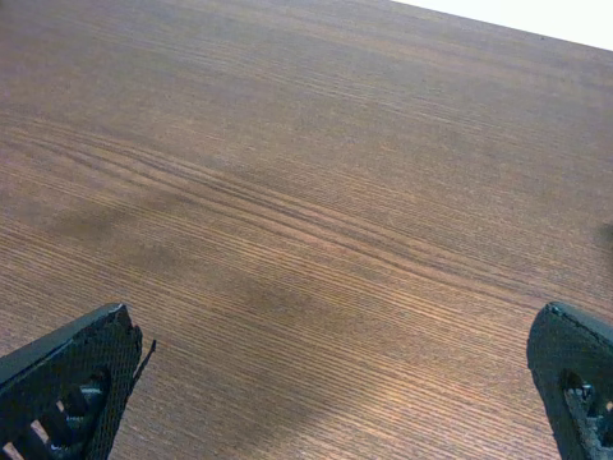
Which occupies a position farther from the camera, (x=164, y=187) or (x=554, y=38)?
(x=554, y=38)

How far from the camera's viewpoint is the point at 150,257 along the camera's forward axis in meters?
0.274

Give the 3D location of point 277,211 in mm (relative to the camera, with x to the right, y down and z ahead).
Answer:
(-20, -13, 303)

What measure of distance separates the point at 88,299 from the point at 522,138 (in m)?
0.371

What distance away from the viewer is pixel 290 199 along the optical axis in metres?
0.311

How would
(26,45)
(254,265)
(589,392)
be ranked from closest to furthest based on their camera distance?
1. (589,392)
2. (254,265)
3. (26,45)

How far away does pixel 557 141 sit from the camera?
371 millimetres

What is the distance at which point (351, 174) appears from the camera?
331mm

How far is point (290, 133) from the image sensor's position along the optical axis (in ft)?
1.180

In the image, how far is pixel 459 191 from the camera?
0.323 m

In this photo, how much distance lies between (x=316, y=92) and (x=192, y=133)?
0.414 ft

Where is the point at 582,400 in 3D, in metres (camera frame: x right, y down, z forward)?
(0.056, 0.035, 0.080)

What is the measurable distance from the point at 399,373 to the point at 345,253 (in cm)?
8.7

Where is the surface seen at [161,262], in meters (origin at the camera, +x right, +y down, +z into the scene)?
(-0.092, 0.021, 0.271)

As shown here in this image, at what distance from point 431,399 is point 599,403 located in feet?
0.514

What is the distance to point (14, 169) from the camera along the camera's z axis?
32.0 cm

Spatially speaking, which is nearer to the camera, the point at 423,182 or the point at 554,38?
the point at 423,182

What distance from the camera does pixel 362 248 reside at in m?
0.284

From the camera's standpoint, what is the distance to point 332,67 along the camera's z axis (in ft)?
1.418

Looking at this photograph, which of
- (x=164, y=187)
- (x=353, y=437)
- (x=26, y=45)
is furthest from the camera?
(x=26, y=45)

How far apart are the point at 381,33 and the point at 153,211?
35.0cm

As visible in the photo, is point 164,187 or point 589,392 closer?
point 589,392

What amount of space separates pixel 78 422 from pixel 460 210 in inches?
11.13
